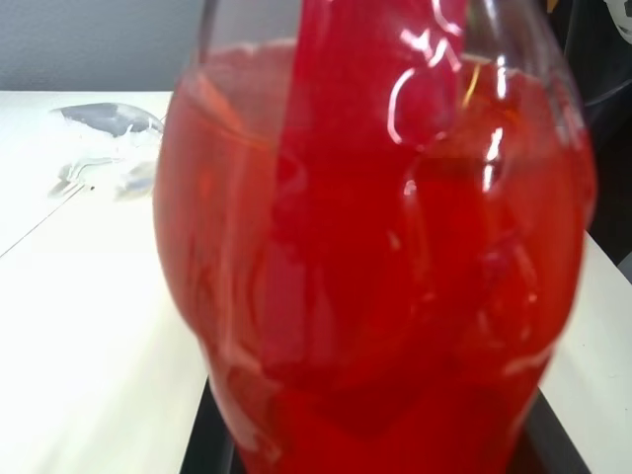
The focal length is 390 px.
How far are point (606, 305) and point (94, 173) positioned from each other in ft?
1.161

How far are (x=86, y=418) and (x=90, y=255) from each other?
12.6 centimetres

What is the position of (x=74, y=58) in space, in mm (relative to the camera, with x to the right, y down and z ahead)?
(-325, -248, 519)

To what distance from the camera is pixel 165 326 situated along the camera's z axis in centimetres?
21.0

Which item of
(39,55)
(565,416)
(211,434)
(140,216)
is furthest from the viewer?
(39,55)

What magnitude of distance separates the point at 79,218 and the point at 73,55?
1.151 ft

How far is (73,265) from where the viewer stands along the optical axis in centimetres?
25.3

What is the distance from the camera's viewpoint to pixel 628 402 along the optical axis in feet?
0.569

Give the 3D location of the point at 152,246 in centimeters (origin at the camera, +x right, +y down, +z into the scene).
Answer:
(-11.2, 0.4, 26.8)

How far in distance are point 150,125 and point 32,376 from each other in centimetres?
19.2

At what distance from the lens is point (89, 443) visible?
160 mm

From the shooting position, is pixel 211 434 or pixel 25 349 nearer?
pixel 211 434

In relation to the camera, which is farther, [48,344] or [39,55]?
[39,55]

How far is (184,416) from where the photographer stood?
6.69 inches

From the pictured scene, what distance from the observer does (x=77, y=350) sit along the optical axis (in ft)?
0.650

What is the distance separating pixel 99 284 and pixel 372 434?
0.215m

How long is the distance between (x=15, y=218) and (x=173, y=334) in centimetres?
17.1

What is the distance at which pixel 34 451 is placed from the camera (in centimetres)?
15.8

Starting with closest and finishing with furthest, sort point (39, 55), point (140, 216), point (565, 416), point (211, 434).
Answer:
point (211, 434) < point (565, 416) < point (140, 216) < point (39, 55)

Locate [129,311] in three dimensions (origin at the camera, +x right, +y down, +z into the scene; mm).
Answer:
(-105, 40, 220)

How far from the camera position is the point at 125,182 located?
0.296 m

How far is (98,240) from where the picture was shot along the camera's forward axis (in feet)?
0.901

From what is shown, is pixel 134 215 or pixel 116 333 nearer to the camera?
pixel 116 333
